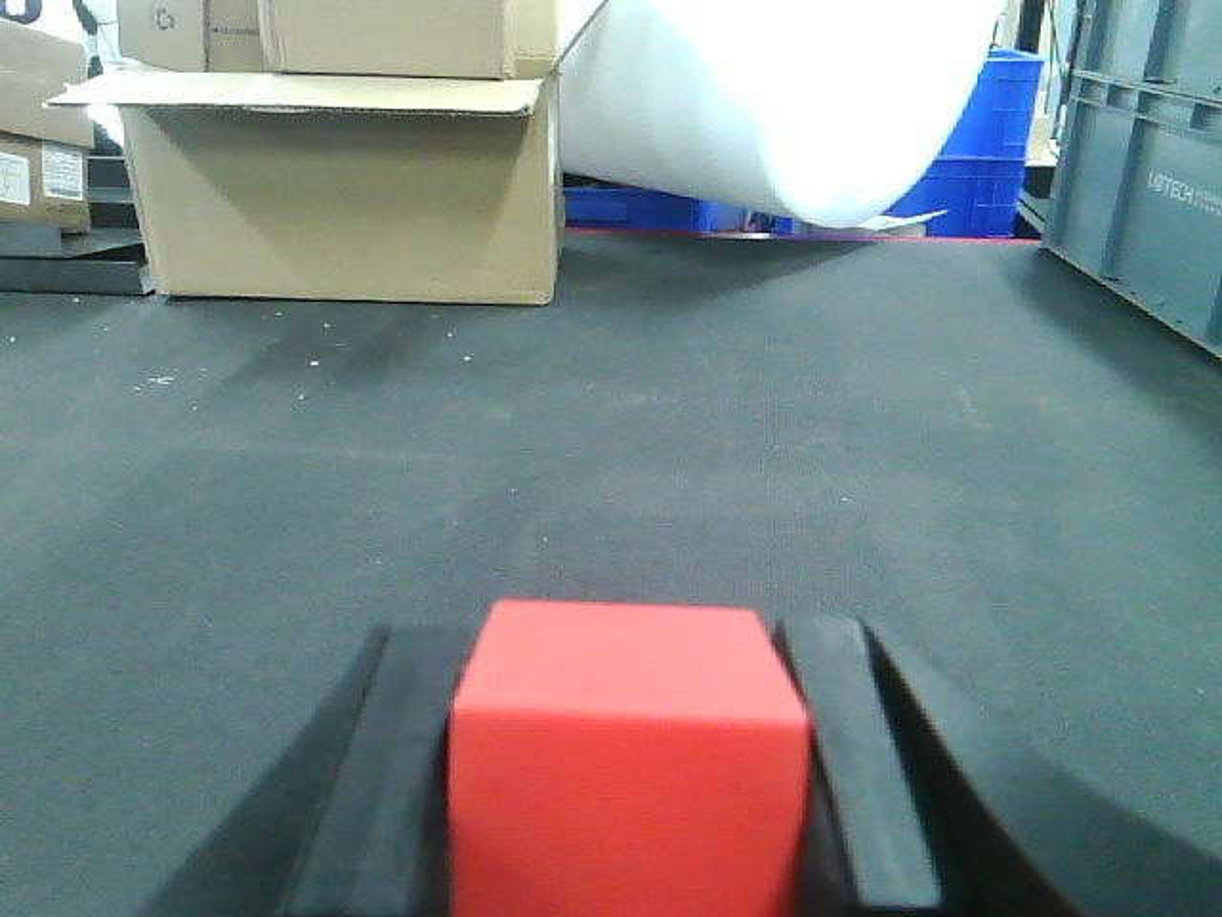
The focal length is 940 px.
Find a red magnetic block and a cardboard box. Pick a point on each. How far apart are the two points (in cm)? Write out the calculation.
Red magnetic block: at (631, 740), depth ~ 8.5 cm
Cardboard box: at (193, 37), depth ~ 95.8 cm
Gap across the image ~ 59.6 cm
Depth gap = 95.8 - 8.5 = 87.3 cm
Distance = sqrt(gap across the image**2 + depth gap**2) = sqrt(59.6**2 + 87.3**2) = 105.7 cm
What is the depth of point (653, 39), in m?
1.085
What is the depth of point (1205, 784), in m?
0.437
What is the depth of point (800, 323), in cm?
101.0
